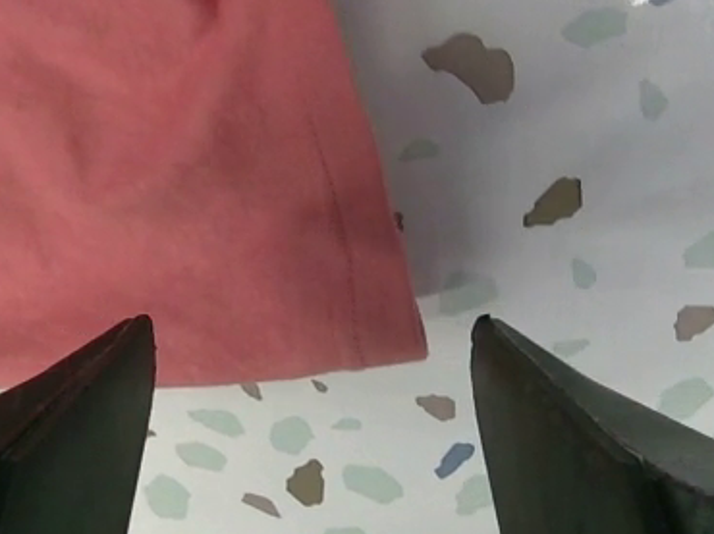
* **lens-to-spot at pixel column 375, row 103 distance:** 16.2 cm.
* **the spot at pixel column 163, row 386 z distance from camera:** 21.5 cm.
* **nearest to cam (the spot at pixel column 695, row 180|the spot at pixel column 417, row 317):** The spot at pixel column 695, row 180.
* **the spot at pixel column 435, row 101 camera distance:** 15.9 cm.
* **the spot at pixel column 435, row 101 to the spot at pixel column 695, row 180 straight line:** 5.6 cm.
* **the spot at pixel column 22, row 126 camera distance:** 17.8 cm.
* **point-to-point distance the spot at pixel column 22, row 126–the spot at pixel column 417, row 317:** 10.6 cm.
